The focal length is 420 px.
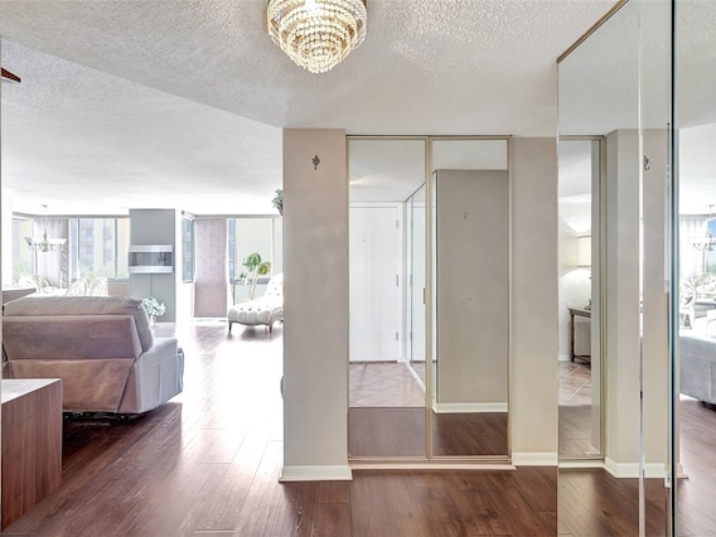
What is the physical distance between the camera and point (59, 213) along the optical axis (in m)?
9.44

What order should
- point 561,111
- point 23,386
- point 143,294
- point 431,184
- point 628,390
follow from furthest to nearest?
point 143,294 > point 431,184 > point 23,386 > point 561,111 > point 628,390

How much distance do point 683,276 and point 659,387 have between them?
39 cm

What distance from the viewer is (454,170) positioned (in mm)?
3392

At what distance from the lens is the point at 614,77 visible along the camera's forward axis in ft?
5.41

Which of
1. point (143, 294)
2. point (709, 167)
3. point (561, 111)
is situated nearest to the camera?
point (709, 167)

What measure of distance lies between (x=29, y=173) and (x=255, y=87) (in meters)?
4.97

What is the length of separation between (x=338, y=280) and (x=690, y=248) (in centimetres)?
188

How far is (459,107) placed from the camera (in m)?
2.47

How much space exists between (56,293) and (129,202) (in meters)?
2.48

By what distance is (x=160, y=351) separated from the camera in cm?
397

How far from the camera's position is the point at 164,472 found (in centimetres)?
281

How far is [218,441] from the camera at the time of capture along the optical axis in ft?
10.8

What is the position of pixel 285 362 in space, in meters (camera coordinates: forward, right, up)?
(2.77, -0.49, -0.63)

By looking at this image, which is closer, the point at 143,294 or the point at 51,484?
the point at 51,484

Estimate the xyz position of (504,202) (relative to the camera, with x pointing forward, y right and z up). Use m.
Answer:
(3.18, 1.10, 0.50)

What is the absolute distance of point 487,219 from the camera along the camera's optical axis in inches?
134

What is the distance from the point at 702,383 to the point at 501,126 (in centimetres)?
201

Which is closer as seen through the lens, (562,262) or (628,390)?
(628,390)

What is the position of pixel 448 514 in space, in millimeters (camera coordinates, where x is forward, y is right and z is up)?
(2388, 508, -1398)

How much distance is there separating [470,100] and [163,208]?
8068 millimetres

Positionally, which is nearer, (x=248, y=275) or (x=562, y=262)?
(x=562, y=262)

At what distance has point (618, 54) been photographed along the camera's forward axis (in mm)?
1600
